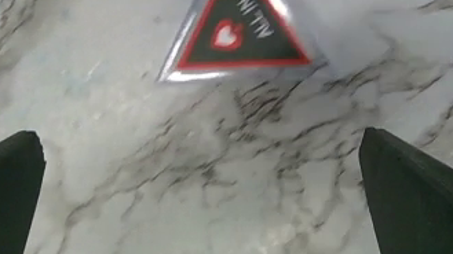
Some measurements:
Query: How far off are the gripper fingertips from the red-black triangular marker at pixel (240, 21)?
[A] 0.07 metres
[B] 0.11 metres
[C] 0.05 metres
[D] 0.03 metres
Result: [A]
